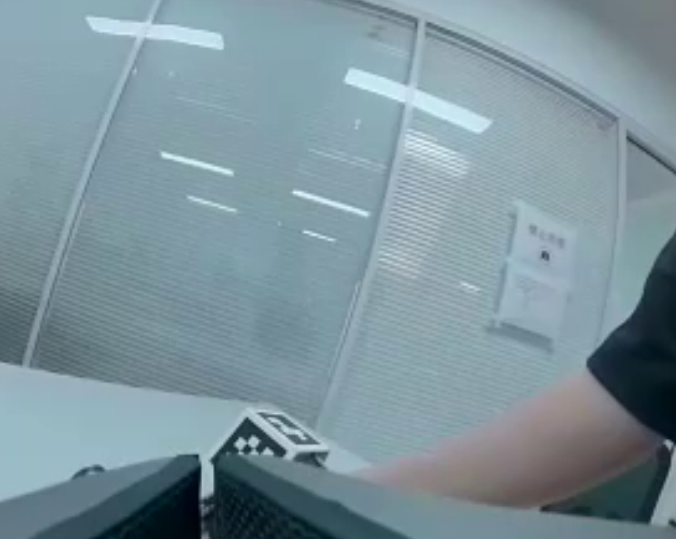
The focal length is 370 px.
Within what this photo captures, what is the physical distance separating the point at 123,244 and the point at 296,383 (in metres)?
0.782

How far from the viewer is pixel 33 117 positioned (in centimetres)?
109.4

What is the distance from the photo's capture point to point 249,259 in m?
1.259

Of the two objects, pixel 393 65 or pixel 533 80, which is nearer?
pixel 393 65

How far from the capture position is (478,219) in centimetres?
148.6

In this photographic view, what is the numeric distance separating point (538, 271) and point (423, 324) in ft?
1.778

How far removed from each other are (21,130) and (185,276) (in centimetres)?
93.1

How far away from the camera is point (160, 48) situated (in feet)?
4.099

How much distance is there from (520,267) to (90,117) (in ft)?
5.755

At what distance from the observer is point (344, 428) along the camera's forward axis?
1291 millimetres

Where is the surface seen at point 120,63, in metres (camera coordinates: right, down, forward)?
(-0.801, -0.846, 1.205)

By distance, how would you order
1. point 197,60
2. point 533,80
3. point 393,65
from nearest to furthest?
point 197,60 < point 393,65 < point 533,80

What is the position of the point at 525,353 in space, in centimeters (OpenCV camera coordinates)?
(74.2, 31.8, 149.4)

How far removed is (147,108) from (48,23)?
2.334 ft

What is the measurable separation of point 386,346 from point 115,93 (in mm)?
1385

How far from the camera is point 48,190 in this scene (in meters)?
1.092

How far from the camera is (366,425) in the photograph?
1311 millimetres

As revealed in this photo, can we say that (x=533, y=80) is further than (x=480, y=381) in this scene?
Yes

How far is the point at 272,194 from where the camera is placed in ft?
4.263

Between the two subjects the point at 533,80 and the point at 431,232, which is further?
the point at 533,80

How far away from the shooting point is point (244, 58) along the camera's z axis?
4.352 ft

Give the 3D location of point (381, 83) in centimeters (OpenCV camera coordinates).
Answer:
(19.9, -72.0, 144.8)

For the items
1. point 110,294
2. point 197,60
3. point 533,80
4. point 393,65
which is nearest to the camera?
point 110,294
